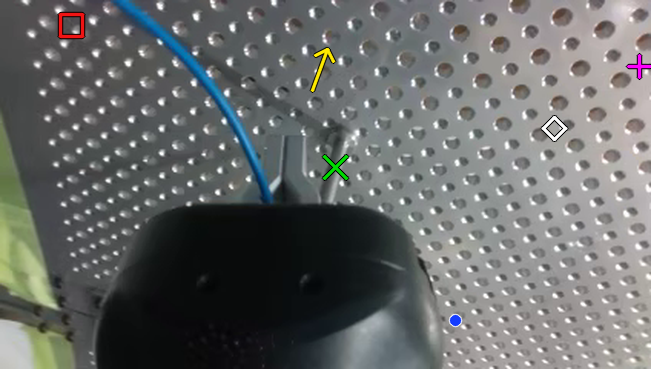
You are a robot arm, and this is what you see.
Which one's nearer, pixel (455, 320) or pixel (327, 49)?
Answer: pixel (327, 49)
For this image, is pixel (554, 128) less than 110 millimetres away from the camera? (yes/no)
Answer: no
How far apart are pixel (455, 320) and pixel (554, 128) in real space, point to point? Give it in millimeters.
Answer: about 173 millimetres
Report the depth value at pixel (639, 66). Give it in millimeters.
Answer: about 220 millimetres
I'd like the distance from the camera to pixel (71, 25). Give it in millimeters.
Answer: about 266 millimetres
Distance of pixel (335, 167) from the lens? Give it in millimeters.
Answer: about 253 millimetres
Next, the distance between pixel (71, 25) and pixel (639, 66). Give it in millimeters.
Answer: about 297 millimetres
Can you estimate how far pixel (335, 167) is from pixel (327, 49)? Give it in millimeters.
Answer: about 62 millimetres
